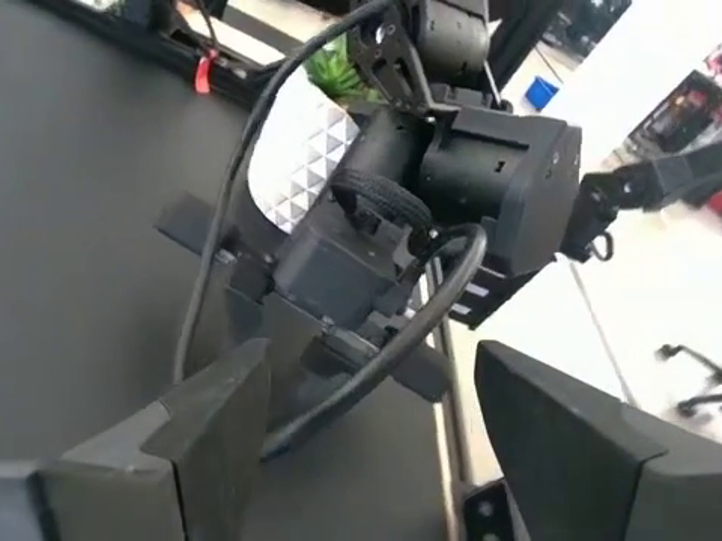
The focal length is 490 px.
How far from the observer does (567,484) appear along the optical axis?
0.074 m

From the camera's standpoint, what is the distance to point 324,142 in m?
0.365

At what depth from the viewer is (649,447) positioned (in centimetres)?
6.3

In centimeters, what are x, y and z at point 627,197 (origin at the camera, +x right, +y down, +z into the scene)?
(34.2, -9.4, 64.6)

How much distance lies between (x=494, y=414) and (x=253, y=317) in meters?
0.187

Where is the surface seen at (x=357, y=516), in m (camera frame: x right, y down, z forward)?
(-0.003, 0.146, 0.287)

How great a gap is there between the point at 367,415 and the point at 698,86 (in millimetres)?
5390

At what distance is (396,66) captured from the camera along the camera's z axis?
245 millimetres

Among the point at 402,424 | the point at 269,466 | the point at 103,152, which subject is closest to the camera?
the point at 269,466

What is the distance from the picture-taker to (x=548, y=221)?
234 mm

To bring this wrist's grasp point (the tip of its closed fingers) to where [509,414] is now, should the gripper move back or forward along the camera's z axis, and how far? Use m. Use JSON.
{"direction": "back", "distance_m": 0.019}

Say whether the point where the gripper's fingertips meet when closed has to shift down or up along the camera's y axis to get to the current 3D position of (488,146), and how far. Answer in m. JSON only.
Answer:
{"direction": "up", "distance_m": 0.077}

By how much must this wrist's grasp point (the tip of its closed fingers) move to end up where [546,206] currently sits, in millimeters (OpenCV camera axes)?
(81, -49, 119)

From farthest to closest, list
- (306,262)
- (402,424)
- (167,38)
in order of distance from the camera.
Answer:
(167,38)
(402,424)
(306,262)

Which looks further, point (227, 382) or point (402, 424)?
point (402, 424)

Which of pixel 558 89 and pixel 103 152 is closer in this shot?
pixel 103 152

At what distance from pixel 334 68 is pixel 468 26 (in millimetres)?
131

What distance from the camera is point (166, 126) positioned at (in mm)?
446

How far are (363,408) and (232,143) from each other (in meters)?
0.295

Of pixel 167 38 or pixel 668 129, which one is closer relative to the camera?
pixel 167 38

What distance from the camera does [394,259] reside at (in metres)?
0.227

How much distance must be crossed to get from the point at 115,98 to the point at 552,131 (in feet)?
1.295

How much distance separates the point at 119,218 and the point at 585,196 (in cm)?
57.7

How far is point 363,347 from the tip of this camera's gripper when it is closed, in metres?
0.159

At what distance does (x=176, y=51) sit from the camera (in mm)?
512

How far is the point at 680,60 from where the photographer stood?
3.636 meters

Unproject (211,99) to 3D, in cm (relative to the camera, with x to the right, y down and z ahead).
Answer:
(-16.2, -18.4, 51.7)
